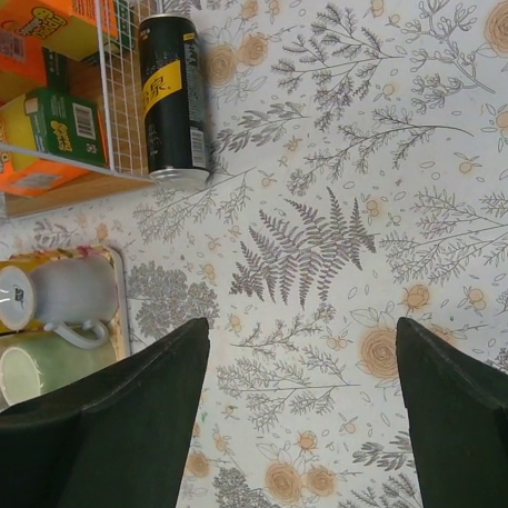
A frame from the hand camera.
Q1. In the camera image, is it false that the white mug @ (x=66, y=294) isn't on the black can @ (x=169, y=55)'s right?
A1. No

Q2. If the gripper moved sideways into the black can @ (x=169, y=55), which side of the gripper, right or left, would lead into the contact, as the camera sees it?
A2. Left

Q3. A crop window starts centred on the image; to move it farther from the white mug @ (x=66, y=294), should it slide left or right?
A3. Right

